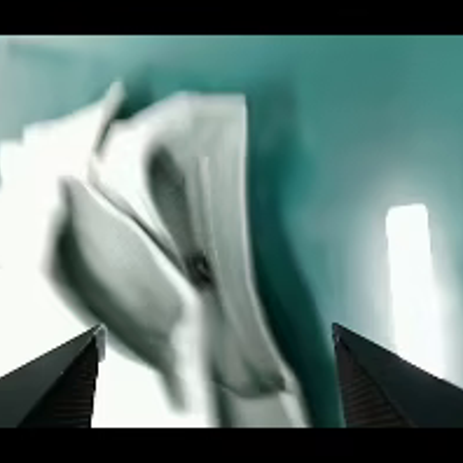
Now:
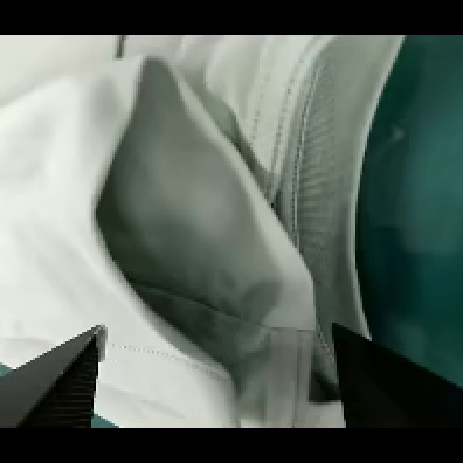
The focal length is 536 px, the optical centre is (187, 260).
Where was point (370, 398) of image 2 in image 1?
on the gripper
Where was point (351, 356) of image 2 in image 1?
on the gripper
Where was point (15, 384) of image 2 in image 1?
on the gripper
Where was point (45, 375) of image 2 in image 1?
on the gripper
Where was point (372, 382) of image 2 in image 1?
on the gripper
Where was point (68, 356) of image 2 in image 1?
on the gripper
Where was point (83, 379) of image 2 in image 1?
on the gripper
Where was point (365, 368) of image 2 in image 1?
on the gripper
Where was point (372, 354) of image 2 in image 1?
on the gripper
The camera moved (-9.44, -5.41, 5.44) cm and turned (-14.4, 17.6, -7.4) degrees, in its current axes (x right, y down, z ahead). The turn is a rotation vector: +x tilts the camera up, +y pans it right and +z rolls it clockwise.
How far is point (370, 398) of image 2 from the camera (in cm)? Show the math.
Match in image 1: it moves with the camera, so can't triangulate
Estimated depth ≈ 14.7 cm
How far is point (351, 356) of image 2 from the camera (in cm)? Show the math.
Match in image 1: it moves with the camera, so can't triangulate
Estimated depth ≈ 15.7 cm
